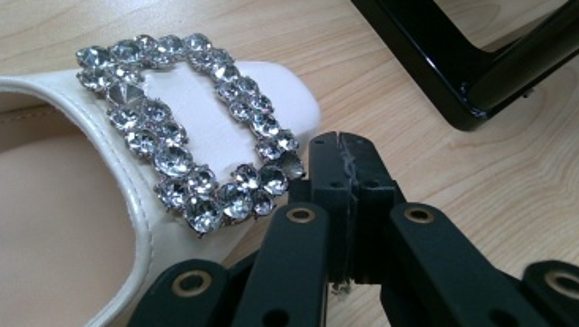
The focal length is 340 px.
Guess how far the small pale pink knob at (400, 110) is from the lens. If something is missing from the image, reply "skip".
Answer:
skip
What's the camera depth reading for the white shoe at (87, 228)? If something is missing from the image, reply "skip".
Answer:
Somewhere near 4.2 inches.
Give the depth of the point at (97, 275) relative to the camera.
Answer:
I'd say 4.1 inches.
